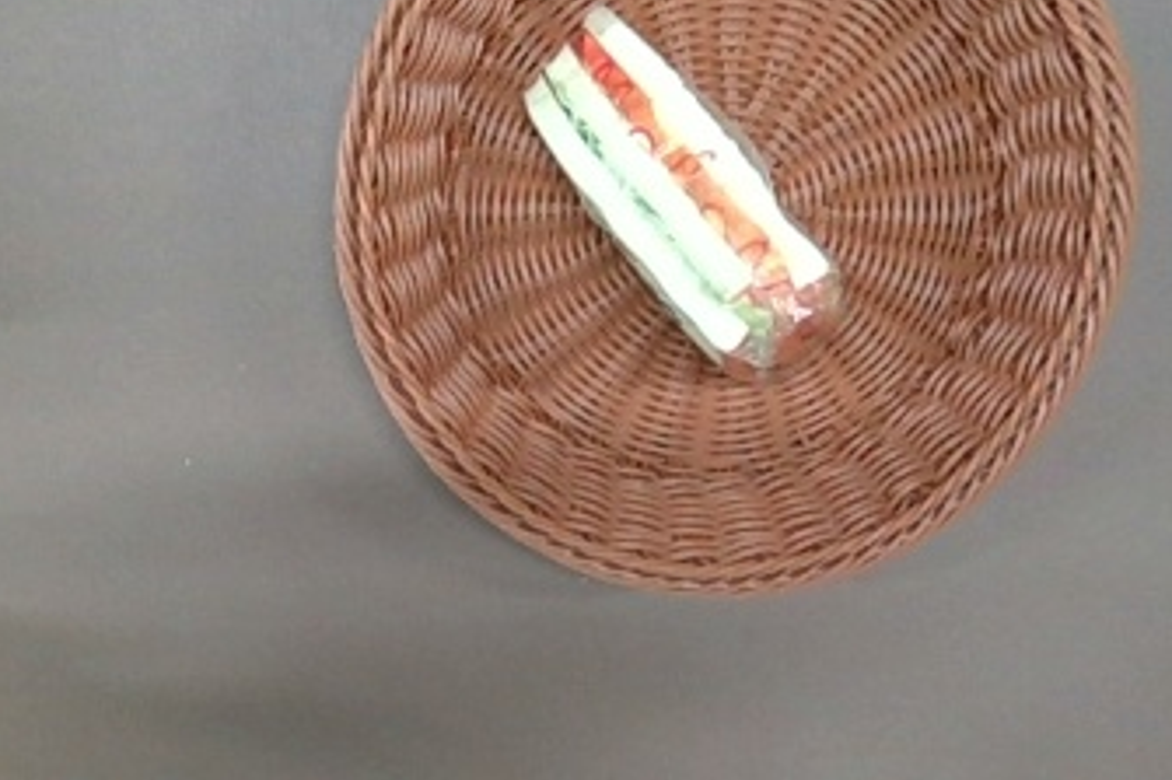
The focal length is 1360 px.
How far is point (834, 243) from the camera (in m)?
0.538
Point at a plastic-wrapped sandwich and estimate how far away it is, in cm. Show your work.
Position in the image: (680, 194)
Opposite edges: (621, 243), (741, 147)
Size in the image = √((741 - 621)² + (243 - 147)²) = 154 px
True size ≈ 5.1 cm
Distance from the camera = focal length × true size / size in the image = 1360 × 5.1 / 154 = 45.0 cm
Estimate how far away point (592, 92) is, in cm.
48.9
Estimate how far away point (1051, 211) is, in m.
0.514
